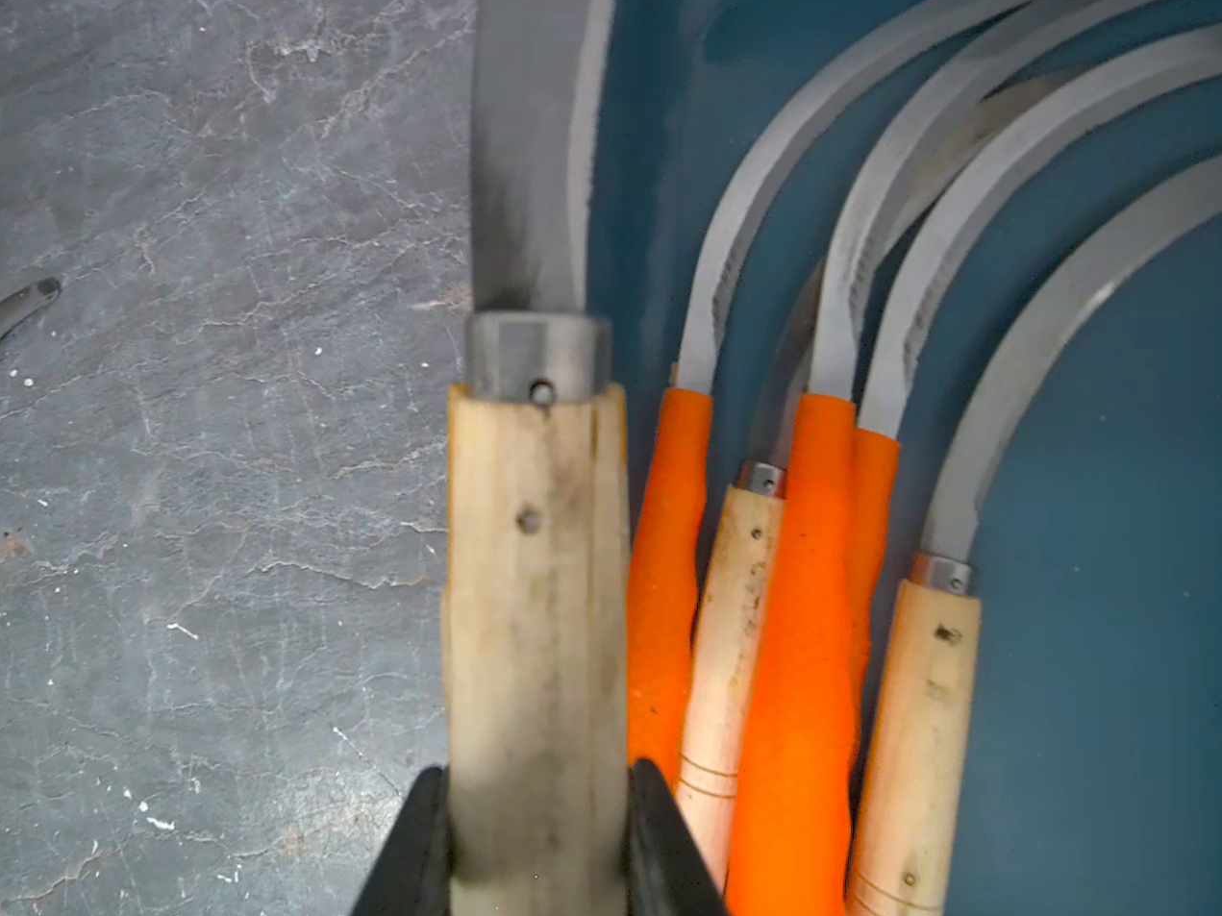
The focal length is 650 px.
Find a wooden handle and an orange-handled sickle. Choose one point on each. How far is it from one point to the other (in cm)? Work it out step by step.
Wooden handle: at (536, 707), depth ≈ 7.0 cm
Orange-handled sickle: at (786, 868), depth ≈ 16.7 cm
Gap across the image ≈ 10.1 cm
Depth gap = 16.7 - 7.0 = 9.7 cm
Total distance = sqrt(gap across the image^2 + depth gap^2) = sqrt(10.1^2 + 9.7^2) = 14.0 cm
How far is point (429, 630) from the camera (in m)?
0.242
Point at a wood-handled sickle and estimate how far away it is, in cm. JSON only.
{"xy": [895, 879], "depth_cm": 17.0}
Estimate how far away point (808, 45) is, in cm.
21.2
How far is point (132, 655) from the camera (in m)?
0.274
